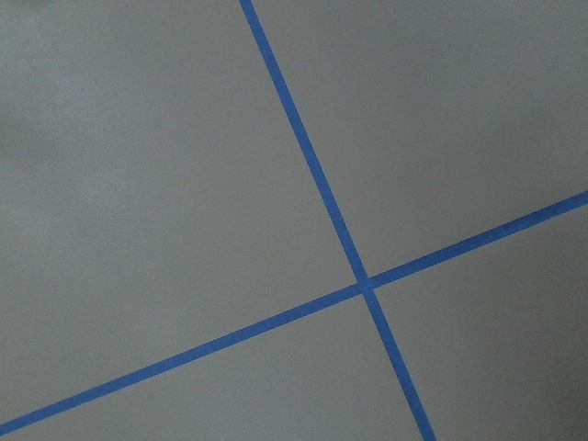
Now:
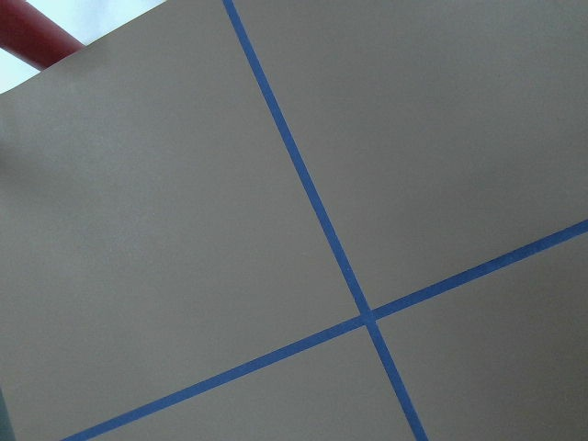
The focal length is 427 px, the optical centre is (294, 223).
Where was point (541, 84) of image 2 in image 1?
[565, 32]
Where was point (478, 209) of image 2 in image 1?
[489, 170]
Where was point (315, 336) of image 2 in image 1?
[307, 305]
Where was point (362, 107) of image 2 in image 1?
[366, 52]
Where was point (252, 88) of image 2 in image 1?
[240, 26]
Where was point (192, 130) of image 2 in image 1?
[171, 72]
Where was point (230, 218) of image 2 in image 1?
[214, 174]
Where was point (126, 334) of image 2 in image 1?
[96, 302]
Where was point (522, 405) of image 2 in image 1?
[527, 379]
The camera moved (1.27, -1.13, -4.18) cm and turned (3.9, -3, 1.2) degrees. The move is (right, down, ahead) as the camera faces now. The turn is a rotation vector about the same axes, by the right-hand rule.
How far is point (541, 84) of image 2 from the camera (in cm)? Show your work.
In image 1: (565, 32)
Lens distortion: small
Without the rotation = (565, 32) rotated by (-3.9, 3, -1.2) degrees = (585, 54)
Parallax in x = 585 - 541 = 44 px
Pixels from centre = 585 - 294 = 291 px
Depth = (focal length * move right - pixels from centre * move ahead) / parallax = (427 * 1.27 - 291 * (-4.18)) / 44 = (542.29 - (-1216.38)) / 44 = 1758.67 / 44 = 40.0 cm
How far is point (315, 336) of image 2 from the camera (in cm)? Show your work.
In image 1: (307, 305)
Lens distortion: small
Without the rotation = (307, 305) rotated by (-3.9, 3, -1.2) degrees = (332, 335)
Parallax in x = 332 - 315 = 17 px
Pixels from centre = 332 - 294 = 38 px
Depth = (focal length * move right - pixels from centre * move ahead) / parallax = (427 * 1.27 - 38 * (-4.18)) / 17 = (542.29 - (-158.84)) / 17 = 701.13 / 17 = 41.2 cm
